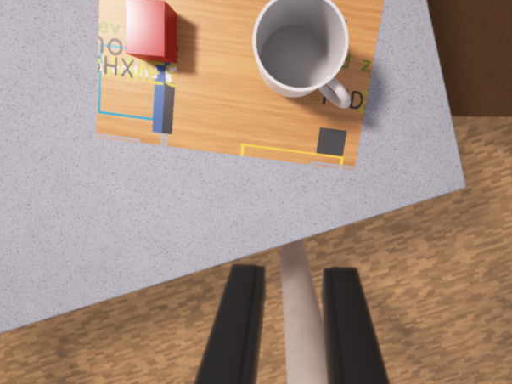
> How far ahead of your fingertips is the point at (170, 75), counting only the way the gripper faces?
around 35.5 centimetres
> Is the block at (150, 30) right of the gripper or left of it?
left
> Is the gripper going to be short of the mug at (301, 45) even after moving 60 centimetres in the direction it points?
no
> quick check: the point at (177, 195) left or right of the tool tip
left
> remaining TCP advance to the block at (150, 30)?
around 32.6 centimetres
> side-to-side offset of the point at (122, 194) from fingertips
23.0 centimetres left
